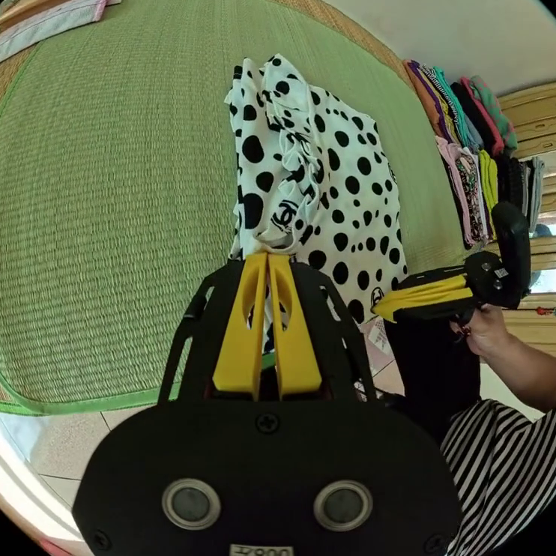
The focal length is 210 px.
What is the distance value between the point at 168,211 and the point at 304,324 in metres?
0.18

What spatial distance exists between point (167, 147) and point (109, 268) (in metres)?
0.14

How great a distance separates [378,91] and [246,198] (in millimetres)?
572

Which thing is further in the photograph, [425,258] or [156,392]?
[425,258]

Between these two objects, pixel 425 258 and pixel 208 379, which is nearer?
pixel 208 379

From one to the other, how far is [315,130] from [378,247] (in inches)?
7.34

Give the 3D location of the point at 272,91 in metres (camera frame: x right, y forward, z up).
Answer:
(-0.005, 0.206, 0.241)

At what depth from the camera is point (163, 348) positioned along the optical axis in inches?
6.95

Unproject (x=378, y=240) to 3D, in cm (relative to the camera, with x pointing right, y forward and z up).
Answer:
(14.9, 28.9, 5.4)

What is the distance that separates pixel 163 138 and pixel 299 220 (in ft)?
0.58

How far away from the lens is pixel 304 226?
0.20m

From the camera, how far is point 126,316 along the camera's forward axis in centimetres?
16.2

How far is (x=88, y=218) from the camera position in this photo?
142 mm

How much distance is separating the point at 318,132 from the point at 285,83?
3.40 inches

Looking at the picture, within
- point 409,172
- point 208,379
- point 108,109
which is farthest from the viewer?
point 409,172

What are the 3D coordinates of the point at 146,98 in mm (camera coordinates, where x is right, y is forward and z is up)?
(-154, 159, 209)

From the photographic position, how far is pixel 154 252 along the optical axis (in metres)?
0.18

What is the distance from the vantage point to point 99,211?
0.485ft

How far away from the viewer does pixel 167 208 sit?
0.18 m

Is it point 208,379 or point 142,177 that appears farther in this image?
point 142,177

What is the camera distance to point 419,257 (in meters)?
0.41

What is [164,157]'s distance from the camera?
0.587ft

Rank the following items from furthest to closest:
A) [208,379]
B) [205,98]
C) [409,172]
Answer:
[409,172]
[205,98]
[208,379]
